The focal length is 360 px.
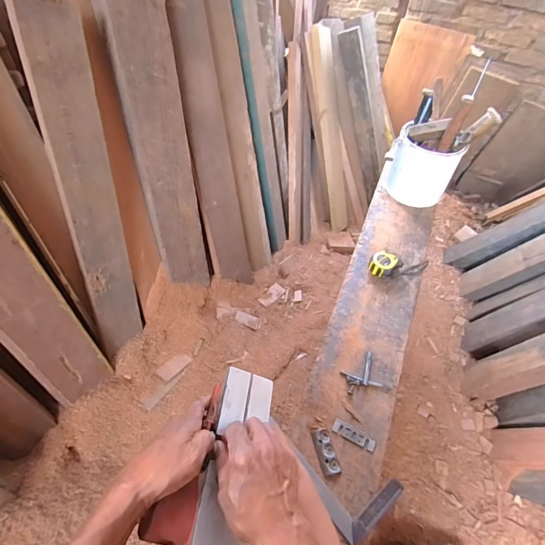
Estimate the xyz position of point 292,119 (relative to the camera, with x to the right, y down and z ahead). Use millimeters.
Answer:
(76, -585, 1383)

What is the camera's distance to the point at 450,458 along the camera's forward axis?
119.1 centimetres

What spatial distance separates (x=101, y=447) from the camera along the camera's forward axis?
81.8 cm

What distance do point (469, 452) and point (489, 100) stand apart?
1497 mm

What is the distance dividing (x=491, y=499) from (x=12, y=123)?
1.57 meters

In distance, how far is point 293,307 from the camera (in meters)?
1.26

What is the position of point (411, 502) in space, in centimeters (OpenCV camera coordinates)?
(43.5, 72.4, 113.4)

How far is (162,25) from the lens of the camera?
75.8 centimetres

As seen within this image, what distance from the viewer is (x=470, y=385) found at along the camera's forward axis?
1.30 metres

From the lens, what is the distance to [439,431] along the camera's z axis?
4.102 feet

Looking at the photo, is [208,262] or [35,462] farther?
[208,262]

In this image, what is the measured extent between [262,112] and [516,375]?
1.13m

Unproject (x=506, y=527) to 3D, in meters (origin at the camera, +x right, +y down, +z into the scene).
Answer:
(0.699, 0.760, 1.076)

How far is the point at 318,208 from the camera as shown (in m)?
1.63

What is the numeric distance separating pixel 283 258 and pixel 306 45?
2.736 feet

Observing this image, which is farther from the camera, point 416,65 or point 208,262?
point 416,65

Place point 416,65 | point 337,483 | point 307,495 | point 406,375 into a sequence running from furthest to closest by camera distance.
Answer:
point 416,65, point 406,375, point 337,483, point 307,495

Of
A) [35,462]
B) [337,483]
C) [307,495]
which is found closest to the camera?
[307,495]

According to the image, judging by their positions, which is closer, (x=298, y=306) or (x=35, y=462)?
(x=35, y=462)

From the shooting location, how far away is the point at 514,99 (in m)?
1.66

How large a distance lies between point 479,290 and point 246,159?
1.08 m

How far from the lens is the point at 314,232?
1.59 metres

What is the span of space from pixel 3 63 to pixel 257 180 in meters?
0.67
